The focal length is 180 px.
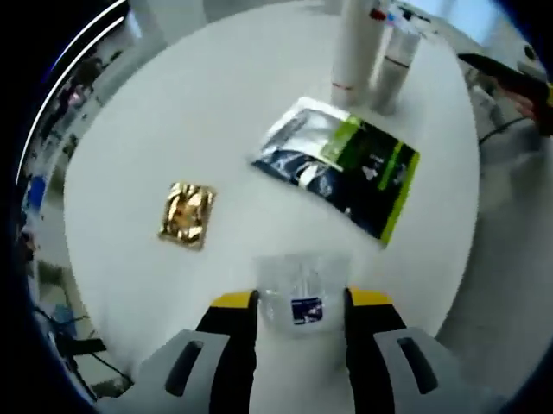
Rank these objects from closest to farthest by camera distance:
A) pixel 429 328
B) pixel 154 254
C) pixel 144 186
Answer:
pixel 429 328 → pixel 154 254 → pixel 144 186

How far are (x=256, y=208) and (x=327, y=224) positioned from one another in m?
0.064

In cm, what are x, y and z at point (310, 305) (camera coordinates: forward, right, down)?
(12.2, 1.2, 6.9)

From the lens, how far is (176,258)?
0.153 m

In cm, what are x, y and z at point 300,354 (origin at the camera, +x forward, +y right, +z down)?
(12.4, 0.5, 12.4)

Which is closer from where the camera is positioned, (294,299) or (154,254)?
(294,299)

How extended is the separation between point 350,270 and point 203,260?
131 millimetres

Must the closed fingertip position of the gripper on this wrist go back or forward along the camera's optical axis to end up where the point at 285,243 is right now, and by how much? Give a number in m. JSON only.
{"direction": "forward", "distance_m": 0.028}

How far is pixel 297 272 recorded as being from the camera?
13.0 centimetres

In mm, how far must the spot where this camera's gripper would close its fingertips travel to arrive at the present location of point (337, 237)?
56

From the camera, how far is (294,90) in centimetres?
21.0

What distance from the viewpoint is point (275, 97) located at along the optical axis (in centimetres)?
20.6

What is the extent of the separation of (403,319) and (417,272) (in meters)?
0.046

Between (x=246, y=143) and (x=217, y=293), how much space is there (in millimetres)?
155

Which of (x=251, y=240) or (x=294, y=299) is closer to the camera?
(x=294, y=299)

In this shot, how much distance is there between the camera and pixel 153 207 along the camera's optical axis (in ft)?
0.560

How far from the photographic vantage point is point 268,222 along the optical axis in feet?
0.521

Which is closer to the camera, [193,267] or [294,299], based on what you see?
[294,299]

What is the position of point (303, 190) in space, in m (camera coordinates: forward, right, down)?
(0.164, 0.009, -0.020)

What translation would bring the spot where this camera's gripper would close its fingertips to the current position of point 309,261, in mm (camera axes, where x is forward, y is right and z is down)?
(10, 14, -13)

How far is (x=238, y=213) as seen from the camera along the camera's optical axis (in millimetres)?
162

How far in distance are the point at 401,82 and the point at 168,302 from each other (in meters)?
0.337

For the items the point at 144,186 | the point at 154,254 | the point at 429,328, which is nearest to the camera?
the point at 429,328

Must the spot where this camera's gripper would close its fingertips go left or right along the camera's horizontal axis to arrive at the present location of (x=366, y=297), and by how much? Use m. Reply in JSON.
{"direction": "right", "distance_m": 0.042}

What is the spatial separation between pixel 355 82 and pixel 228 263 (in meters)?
0.228

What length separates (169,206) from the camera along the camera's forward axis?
0.168m

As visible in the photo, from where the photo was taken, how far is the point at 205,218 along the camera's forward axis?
0.162m
